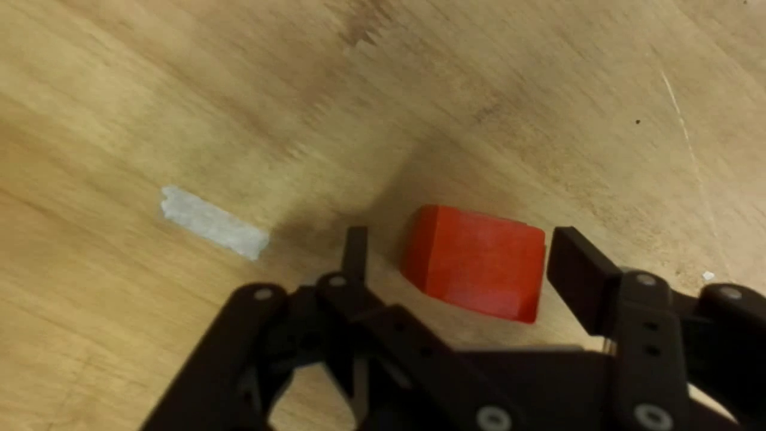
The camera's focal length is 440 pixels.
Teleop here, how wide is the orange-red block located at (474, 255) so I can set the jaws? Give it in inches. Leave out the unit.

1.3

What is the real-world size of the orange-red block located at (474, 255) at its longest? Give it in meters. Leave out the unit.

0.049

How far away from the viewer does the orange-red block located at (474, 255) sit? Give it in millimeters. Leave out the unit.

149

